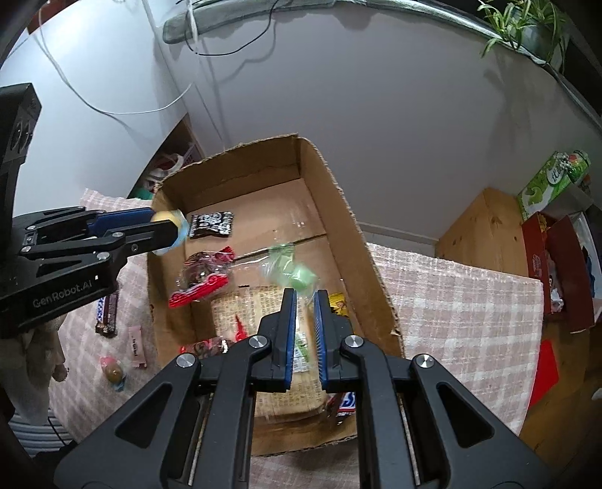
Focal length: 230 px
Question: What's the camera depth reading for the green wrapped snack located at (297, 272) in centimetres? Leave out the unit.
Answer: 20.8

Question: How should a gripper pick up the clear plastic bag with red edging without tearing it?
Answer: Pinch it gently, without squeezing hard

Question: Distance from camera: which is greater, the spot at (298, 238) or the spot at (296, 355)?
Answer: spot at (298, 238)

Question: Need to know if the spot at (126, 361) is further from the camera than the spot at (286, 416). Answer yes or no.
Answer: Yes

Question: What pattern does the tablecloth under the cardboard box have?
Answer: It has a checked, plaid-like pattern.

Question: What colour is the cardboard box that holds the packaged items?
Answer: The cardboard box is brown.

